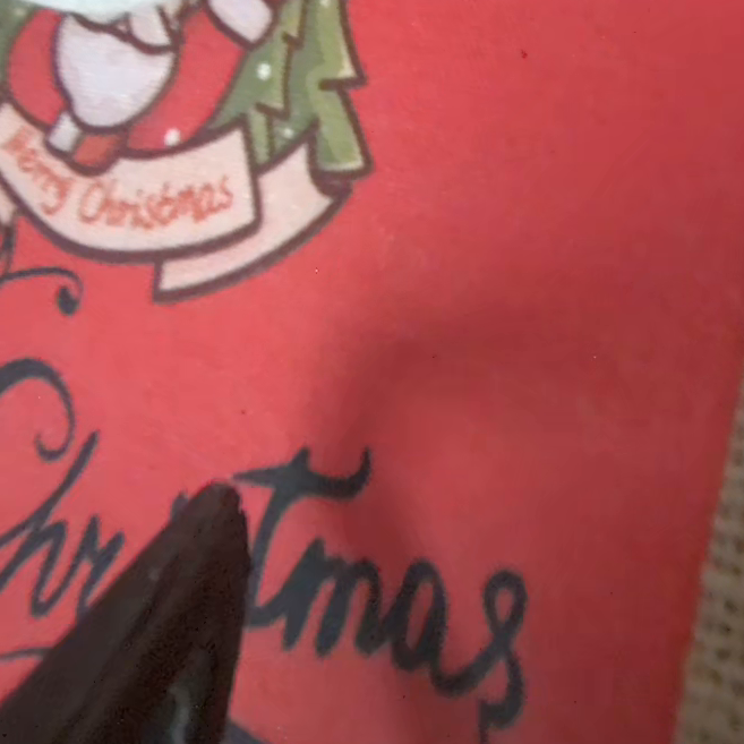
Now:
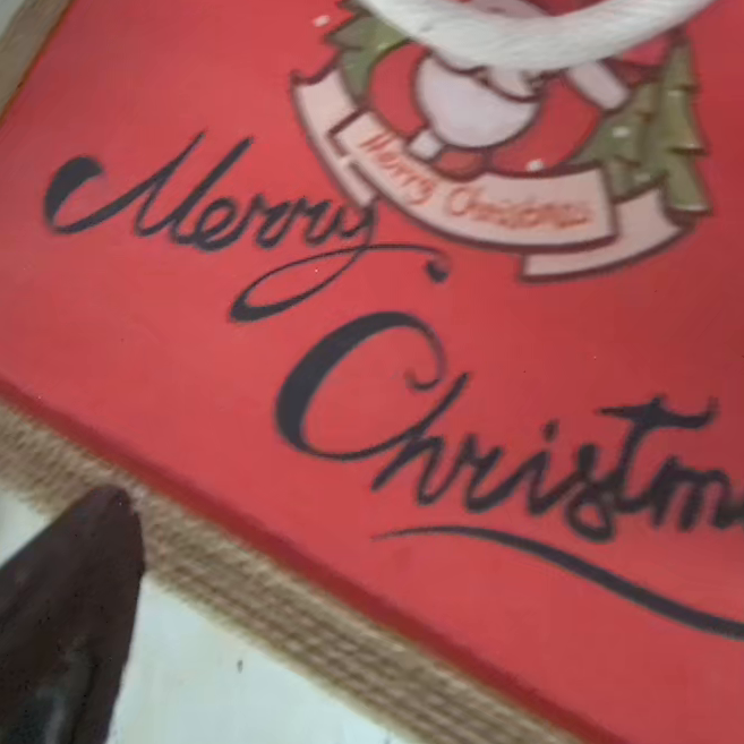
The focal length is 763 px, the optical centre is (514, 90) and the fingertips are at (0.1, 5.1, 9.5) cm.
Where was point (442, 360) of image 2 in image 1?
[71, 418]
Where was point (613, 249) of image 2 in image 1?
[255, 241]
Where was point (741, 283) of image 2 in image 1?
[399, 271]
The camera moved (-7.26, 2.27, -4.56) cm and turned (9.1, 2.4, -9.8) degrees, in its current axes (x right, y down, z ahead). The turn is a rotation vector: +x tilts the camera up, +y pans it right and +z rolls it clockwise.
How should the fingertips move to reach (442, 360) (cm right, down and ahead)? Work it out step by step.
Same point in image 1: (71, 418)
Lens distortion: small
Corrected for the turn = (71, 418) rotated by (-9.1, -2.4, 9.8) degrees = (-77, 489)
Disparity in x = -77 - 442 = -519 px
Pixels from centre = -77 - 514 = -591 px
Depth = (focal length * move right - pixels from centre * move ahead) / disparity = (763 * (-7.26) - (-591) * (-4.56)) / (-519) = (-5539.38 - 2694.96) / (-519) = -8234.34 / (-519) = 15.9 cm
Right of the camera ≈ -1.5 cm
Down from the camera ≈ 5.3 cm
Offset = (right, down, depth) - fingertips = (-1.5, 5.3, 15.9) - (0.1, 5.1, 9.5) = (-1.6, 0.2, 6.4) cm
If I closed now, would that point be between the fingertips? no
